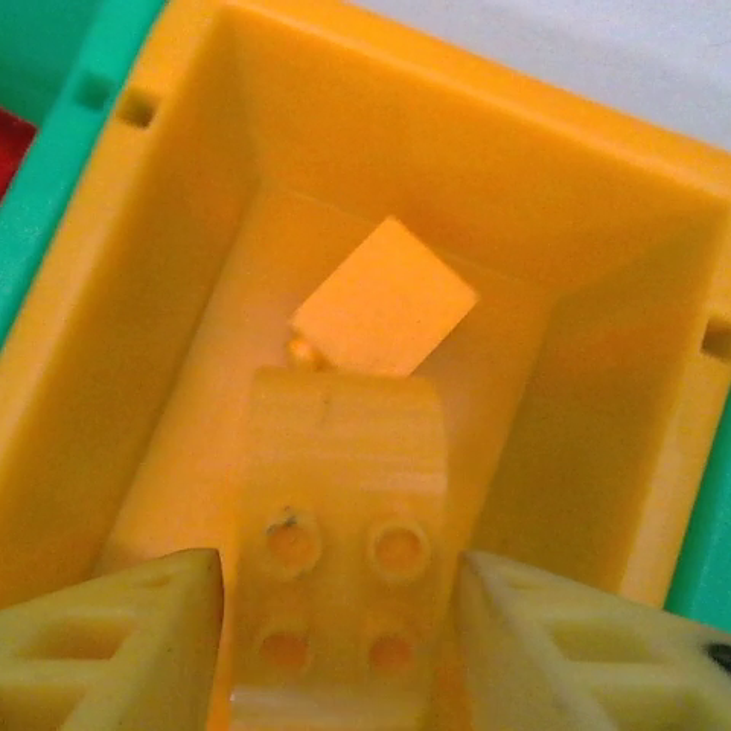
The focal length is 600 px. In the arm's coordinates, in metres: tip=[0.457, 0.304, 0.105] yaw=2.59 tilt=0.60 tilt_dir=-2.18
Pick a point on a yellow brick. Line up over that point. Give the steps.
Yellow brick: at (343, 488)
Spot straight below the gripper: (340, 579)
Error right in the picture ~ 0.001 m
Error up in the picture ~ 0.014 m
Picture right, in the arm's axes = (cos(yaw), sin(yaw)) = (cos(2.59), sin(2.59)) = (-0.852, 0.524)
Picture up, in the arm's axes = (-sin(yaw), cos(yaw)) = (-0.524, -0.852)
Move = error right * picture right + error up * picture up = 0.001 * (-0.852, 0.524) + 0.014 * (-0.524, -0.852) = (-0.008, -0.011) m
New position = tip + move = (0.457, 0.304) + (-0.008, -0.011) = (0.449, 0.293) m
Distance to move = sqrt((-0.008)**2 + (-0.011)**2) = 0.014 m
Lined up already (within 0.02 m)? 0.014 < 0.02, so yes
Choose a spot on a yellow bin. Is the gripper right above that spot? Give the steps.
Yellow bin: at (78, 305)
Spot straight below the gripper: (340, 579)
Error right in the picture ~ -0.045 m
Error up in the picture ~ 0.044 m
Picture right, in the arm's axes = (cos(yaw), sin(yaw)) = (cos(2.59), sin(2.59)) = (-0.852, 0.524)
Picture up, in the arm's axes = (-sin(yaw), cos(yaw)) = (-0.524, -0.852)
Move = error right * picture right + error up * picture up = -0.045 * (-0.852, 0.524) + 0.044 * (-0.524, -0.852) = (0.015, -0.061) m
New position = tip + move = (0.457, 0.304) + (0.015, -0.061) = (0.472, 0.243) m
Distance to move = sqrt(0.015**2 + (-0.061)**2) = 0.063 m
Lined up (within 0.02 m)? 0.063 >= 0.02, so no
